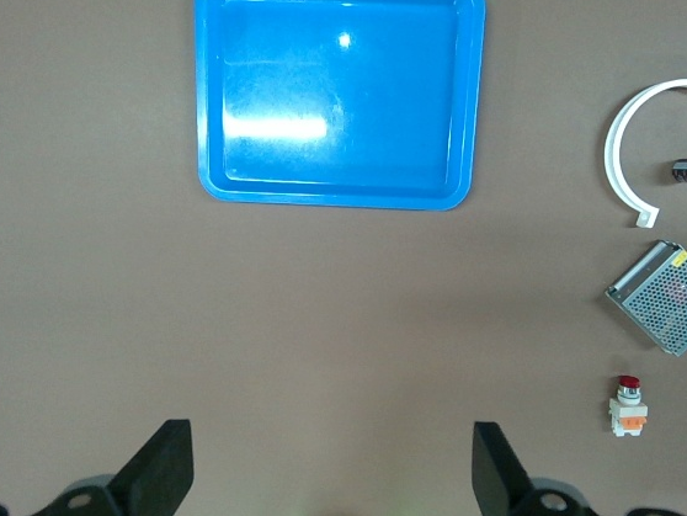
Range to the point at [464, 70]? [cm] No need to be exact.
56
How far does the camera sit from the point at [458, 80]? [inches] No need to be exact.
23
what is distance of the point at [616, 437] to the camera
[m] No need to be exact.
0.66
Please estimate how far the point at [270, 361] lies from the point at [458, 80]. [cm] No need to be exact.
44
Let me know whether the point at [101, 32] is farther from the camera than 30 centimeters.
Yes
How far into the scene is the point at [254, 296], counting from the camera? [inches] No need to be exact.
25
